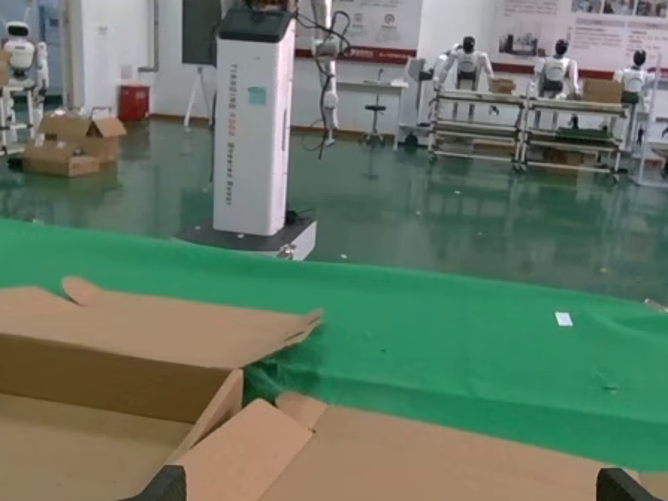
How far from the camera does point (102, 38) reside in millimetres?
6314

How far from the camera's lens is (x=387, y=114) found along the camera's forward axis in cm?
641.8

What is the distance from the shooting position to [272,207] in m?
2.678

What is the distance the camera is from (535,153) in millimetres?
5846

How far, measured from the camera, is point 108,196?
13.698 ft

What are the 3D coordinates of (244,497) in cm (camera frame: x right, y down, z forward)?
(-5.5, 15.2, 36.4)

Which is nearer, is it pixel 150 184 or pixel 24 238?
pixel 24 238

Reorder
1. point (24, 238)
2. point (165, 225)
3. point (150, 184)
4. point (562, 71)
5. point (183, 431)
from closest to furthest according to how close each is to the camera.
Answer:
point (183, 431)
point (24, 238)
point (165, 225)
point (150, 184)
point (562, 71)

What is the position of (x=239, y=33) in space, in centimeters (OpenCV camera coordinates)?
(-39.7, -91.5, 245.5)

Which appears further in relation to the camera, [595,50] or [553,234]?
[595,50]

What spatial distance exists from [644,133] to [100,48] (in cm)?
567.7

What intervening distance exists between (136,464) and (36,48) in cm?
542.4

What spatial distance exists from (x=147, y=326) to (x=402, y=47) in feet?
20.272

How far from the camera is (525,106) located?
5653mm

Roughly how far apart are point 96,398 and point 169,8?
702.5cm

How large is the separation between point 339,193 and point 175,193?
4.062 feet

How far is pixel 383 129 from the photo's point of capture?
6476 millimetres

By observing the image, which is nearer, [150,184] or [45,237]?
[45,237]

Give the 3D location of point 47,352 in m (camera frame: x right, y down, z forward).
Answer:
(-0.234, 0.083, 0.481)

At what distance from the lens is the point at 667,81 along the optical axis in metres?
5.430

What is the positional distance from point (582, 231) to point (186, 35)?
4.579 meters

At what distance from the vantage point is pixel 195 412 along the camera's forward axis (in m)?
0.469

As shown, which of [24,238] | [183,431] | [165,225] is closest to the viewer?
[183,431]
